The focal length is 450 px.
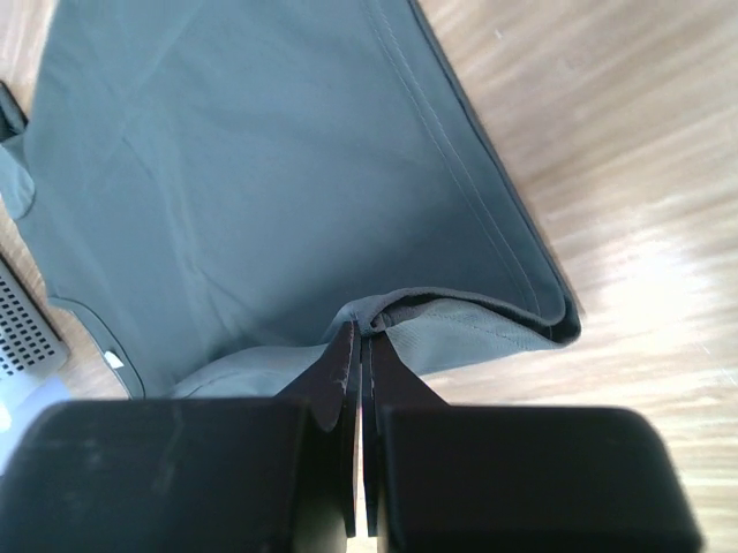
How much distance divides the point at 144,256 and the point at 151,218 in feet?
0.172

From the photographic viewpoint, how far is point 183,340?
43.3cm

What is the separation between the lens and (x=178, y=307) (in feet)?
1.345

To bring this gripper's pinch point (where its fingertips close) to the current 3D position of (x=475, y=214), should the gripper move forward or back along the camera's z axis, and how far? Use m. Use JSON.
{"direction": "forward", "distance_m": 0.060}

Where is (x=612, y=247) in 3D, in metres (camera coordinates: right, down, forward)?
(0.098, -0.012, 0.182)

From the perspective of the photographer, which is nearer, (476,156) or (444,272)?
(476,156)

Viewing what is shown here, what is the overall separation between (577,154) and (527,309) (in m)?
0.074

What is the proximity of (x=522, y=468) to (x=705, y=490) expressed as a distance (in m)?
0.241

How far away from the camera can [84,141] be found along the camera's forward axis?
1.236 feet

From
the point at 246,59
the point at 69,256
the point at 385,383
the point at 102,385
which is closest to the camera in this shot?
the point at 385,383

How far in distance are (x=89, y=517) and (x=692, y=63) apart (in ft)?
0.617

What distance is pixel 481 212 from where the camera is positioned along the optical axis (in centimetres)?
20.7

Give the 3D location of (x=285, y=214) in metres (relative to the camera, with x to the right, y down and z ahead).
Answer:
(-0.053, -0.038, 0.280)

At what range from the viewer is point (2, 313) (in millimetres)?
600

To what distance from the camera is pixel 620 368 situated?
0.665 ft

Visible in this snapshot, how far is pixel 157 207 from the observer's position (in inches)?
14.09

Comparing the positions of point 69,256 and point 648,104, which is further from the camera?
point 69,256

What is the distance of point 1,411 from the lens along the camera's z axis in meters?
0.575

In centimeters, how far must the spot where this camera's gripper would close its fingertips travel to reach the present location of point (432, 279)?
9.7

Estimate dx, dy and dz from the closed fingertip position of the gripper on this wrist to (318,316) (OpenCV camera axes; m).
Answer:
(-0.032, 0.009, 0.155)

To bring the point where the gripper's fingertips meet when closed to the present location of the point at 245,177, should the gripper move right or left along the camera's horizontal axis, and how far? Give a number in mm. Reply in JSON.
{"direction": "left", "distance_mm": 77}

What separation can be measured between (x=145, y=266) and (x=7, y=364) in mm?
342

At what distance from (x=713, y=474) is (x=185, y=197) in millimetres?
350

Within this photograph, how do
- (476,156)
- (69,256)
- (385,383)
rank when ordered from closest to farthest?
(385,383)
(476,156)
(69,256)

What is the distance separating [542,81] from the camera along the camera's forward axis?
0.170m

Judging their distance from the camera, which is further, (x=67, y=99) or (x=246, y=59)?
(x=67, y=99)

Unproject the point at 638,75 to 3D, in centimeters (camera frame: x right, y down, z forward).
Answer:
(9.2, -6.9, 15.3)
